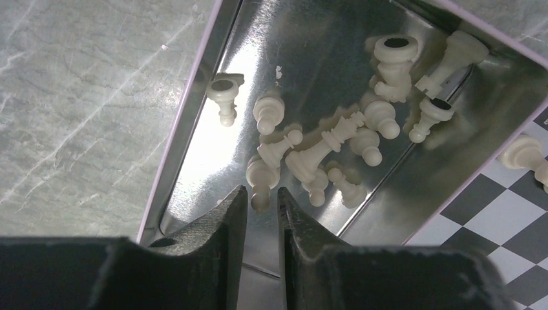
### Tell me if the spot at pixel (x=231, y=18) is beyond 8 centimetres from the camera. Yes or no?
yes

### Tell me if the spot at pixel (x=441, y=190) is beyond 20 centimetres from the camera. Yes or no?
no

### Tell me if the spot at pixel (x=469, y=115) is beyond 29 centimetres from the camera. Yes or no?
no

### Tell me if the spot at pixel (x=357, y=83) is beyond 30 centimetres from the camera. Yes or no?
no

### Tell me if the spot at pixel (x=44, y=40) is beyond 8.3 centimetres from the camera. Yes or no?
yes

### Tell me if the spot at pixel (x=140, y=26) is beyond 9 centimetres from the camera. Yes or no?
yes

